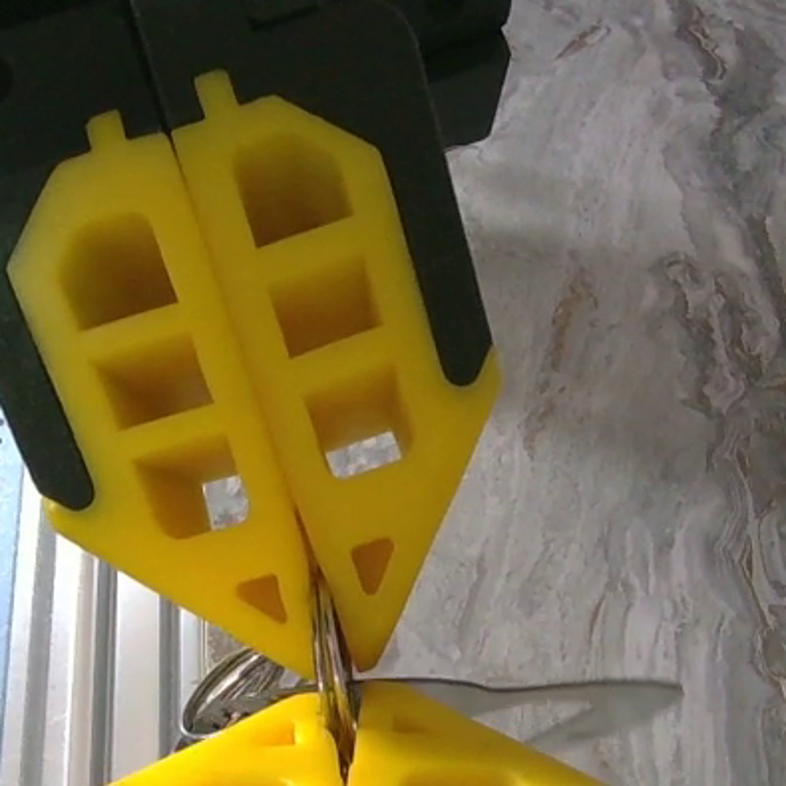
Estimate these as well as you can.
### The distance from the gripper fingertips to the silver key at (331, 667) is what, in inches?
0.5

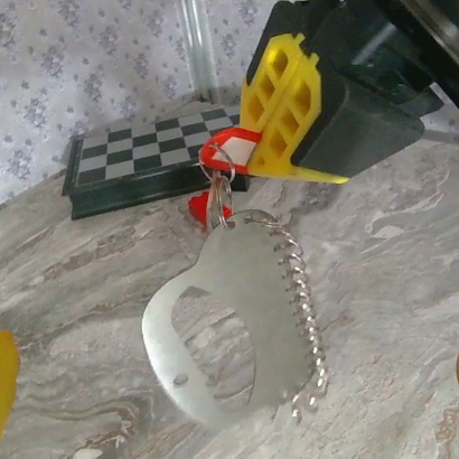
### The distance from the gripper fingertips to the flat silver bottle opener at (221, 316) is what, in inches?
13.3

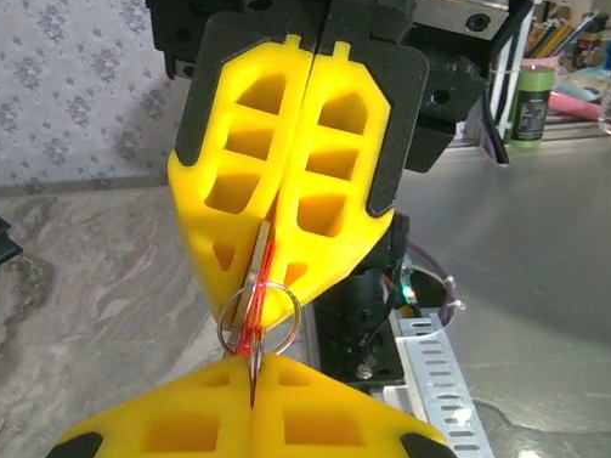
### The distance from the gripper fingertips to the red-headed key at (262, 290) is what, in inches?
0.7

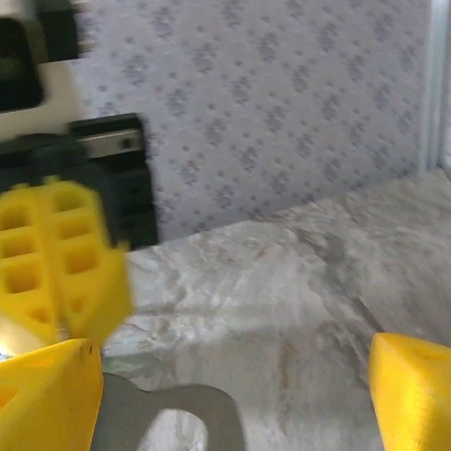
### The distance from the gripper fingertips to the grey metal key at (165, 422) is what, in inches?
15.9

